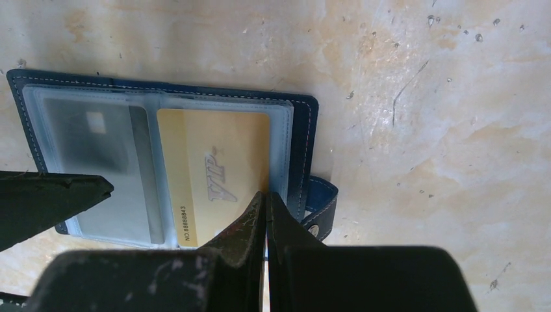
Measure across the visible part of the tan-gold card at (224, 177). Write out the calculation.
True size ≈ 5.3 cm
Endpoints: (167, 177), (268, 177)
Size in the image = 268 - 167 = 101 px
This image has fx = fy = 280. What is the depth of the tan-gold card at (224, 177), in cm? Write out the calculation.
Depth = focal length × true size / size in the image = 280 × 5.3 / 101 = 14.7 cm
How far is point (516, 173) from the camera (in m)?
0.135
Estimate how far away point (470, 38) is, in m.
0.114
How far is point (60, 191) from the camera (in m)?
0.127
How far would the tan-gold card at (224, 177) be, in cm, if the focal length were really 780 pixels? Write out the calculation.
Depth = focal length × true size / size in the image = 780 × 5.3 / 101 = 40.9 cm
